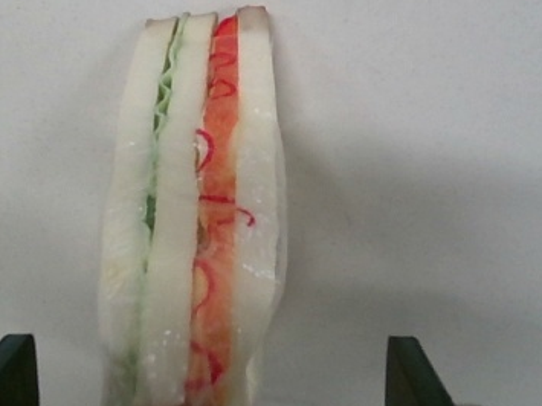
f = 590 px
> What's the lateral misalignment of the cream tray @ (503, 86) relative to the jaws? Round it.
right: 10 cm
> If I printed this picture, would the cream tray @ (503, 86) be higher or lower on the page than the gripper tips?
higher
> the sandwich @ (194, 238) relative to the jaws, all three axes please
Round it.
left: 1 cm, up: 3 cm, forward: 0 cm
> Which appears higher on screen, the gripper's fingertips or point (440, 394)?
the gripper's fingertips
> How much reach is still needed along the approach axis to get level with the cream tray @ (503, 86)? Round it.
7 cm
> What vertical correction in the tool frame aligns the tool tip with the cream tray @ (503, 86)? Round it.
up: 7 cm
